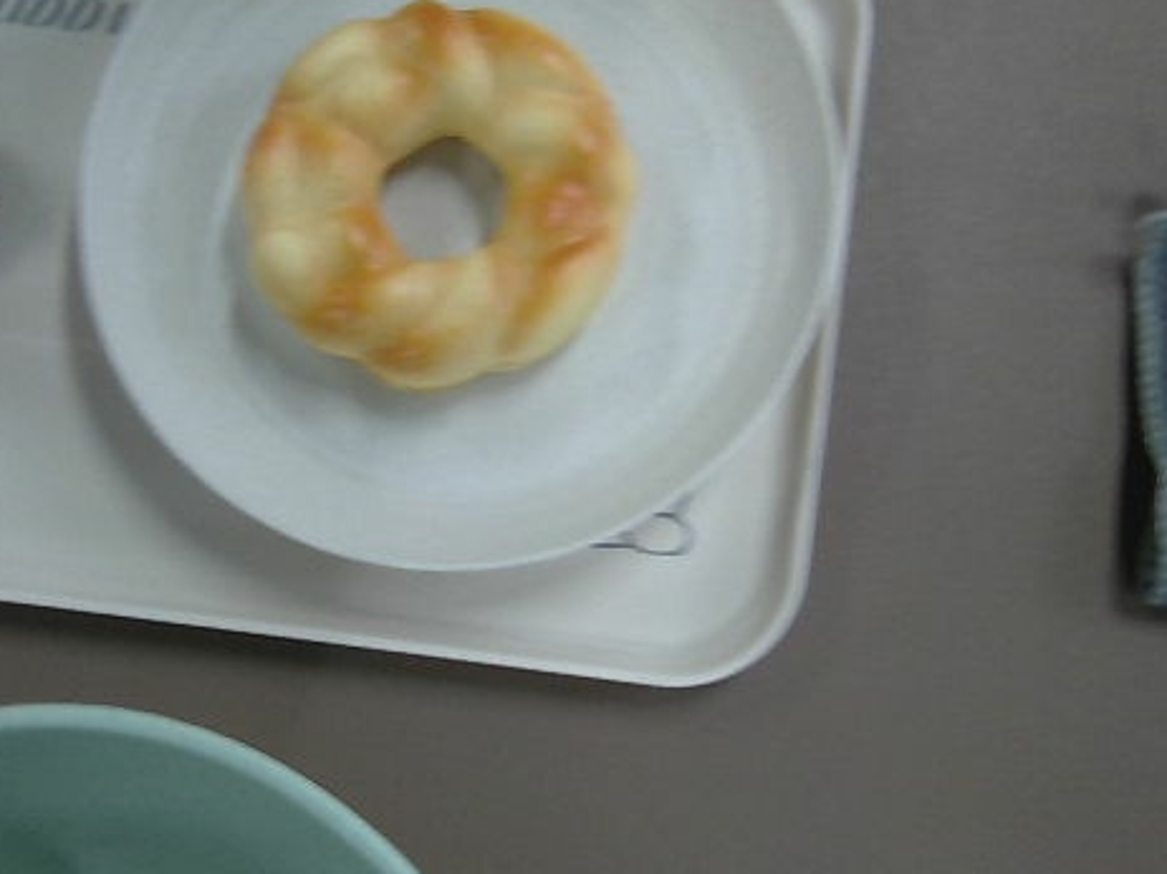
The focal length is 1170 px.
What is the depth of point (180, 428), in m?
0.31
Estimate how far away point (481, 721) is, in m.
0.32
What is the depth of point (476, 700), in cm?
31.8
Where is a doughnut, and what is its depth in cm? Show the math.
Position in the image: (433, 71)
Endpoints: (271, 108), (612, 279)
Span in the image = √((612 - 271)² + (279 - 108)²) = 381 px
Physical span ≈ 10.0 cm
Distance = focal length · physical span / span in the image = 1170 · 10.0 / 381 = 30.7 cm
